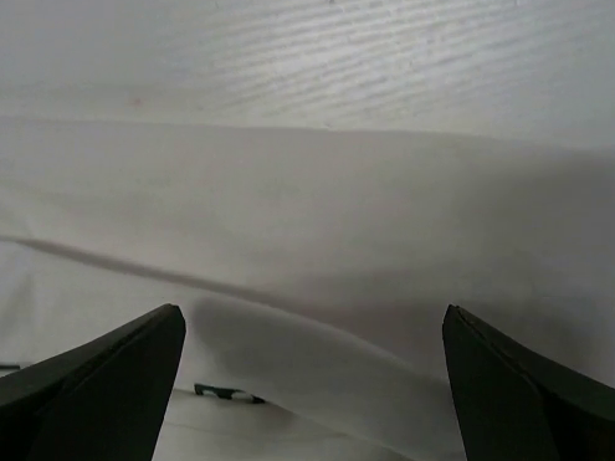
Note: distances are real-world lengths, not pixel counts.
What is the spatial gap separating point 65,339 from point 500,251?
17.1 centimetres

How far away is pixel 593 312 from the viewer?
14.1 cm

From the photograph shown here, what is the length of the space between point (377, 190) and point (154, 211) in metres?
0.080

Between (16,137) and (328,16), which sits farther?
(16,137)

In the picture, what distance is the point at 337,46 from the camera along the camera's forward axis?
0.148 m

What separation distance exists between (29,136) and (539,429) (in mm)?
190

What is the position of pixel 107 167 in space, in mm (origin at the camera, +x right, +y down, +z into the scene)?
(-71, -22, 178)

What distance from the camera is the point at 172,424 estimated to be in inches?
7.63

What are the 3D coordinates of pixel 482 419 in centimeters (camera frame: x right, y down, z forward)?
(4.1, 4.4, 10.8)

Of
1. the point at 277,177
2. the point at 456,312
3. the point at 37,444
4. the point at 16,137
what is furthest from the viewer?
the point at 16,137

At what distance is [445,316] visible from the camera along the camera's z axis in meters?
0.153

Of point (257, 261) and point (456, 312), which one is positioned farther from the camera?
point (257, 261)

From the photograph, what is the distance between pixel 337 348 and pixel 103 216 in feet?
0.322

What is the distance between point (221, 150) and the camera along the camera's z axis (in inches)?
6.50

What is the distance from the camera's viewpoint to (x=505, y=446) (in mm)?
93

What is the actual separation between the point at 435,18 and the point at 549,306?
0.301 feet

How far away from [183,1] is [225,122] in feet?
0.126

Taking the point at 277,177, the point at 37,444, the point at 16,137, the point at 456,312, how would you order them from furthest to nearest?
the point at 16,137, the point at 277,177, the point at 456,312, the point at 37,444

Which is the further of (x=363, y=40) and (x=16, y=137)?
(x=16, y=137)

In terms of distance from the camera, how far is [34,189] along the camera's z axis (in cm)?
18.9

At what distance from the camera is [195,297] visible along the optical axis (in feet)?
0.588

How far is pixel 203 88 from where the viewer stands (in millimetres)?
163

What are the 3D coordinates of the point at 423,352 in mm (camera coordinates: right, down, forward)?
(38, 40, 158)
